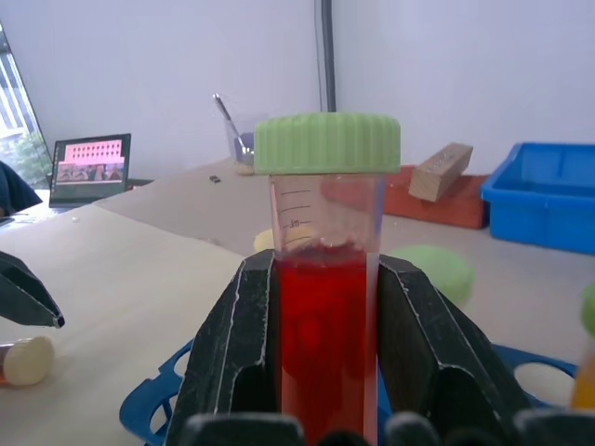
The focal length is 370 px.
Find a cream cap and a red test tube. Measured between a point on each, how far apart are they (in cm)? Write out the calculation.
Cream cap: at (24, 361), depth: about 25.5 cm
Red test tube: at (326, 321), depth: about 8.2 cm
Offset across the image: about 21.1 cm
Depth offset = 25.5 - 8.2 = 17.3 cm
Straight-line distance = sqrt(offset across the image^2 + depth offset^2) = sqrt(21.1^2 + 17.3^2) = 27.3 cm
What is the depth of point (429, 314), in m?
0.066
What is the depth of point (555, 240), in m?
0.355
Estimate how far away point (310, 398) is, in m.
0.088
